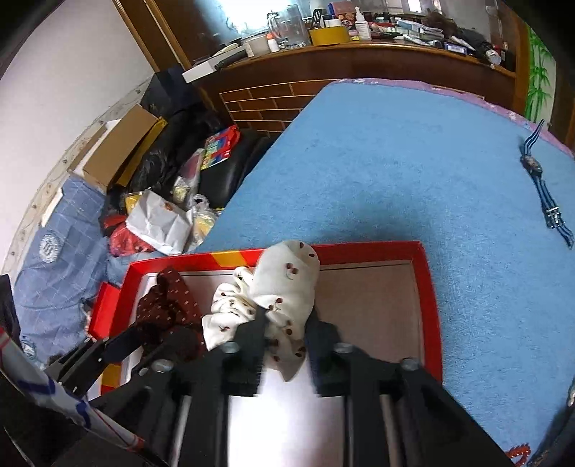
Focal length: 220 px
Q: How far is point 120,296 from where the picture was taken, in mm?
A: 176
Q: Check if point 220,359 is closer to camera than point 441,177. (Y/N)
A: Y
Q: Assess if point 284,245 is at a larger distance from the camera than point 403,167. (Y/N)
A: N
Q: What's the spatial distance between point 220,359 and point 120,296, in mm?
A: 177
